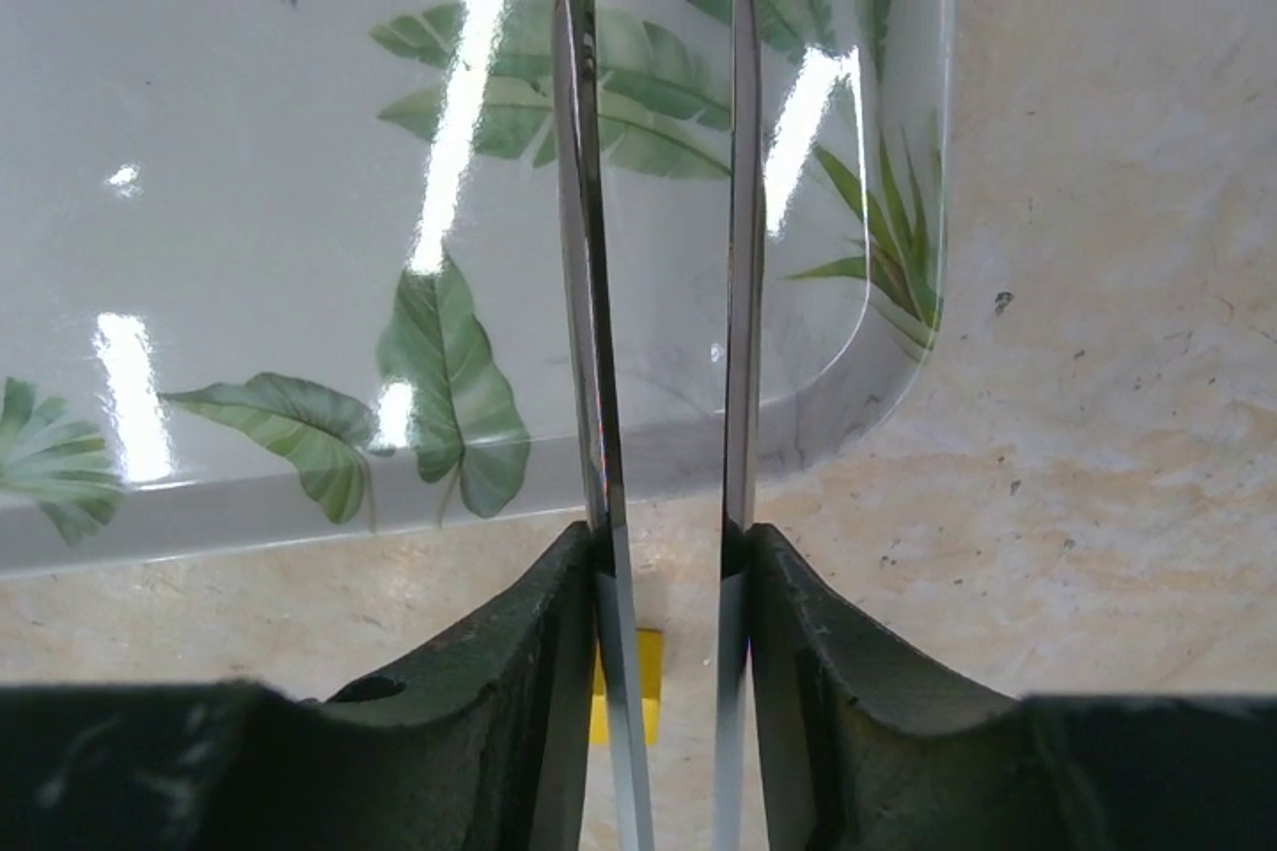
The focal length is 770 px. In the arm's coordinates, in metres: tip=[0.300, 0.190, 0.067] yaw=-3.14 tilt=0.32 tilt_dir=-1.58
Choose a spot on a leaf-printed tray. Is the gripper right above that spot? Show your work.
Leaf-printed tray: pixel (256, 320)
Where the gripper would land: (679, 416)
Error right in the image ≈ -0.095 m
Error up in the image ≈ 0.026 m
Image right, in the arm's axes = (cos(yaw), sin(yaw)) = (cos(-3.14), sin(-3.14)) = (-1.000, -0.002)
Image up, in the arm's axes = (-sin(yaw), cos(yaw)) = (0.002, -1.000)
Move = error right * image right + error up * image up = -0.095 * (-1.000, -0.002) + 0.026 * (0.002, -1.000) = (0.095, -0.026) m
Target = tip + move = (0.300, 0.190) + (0.095, -0.026) = (0.395, 0.164) m
Length of the move = sqrt(0.095^2 + (-0.026)^2) = 0.098 m
Lined up (within 0.02 m)? 0.098 >= 0.02, so no
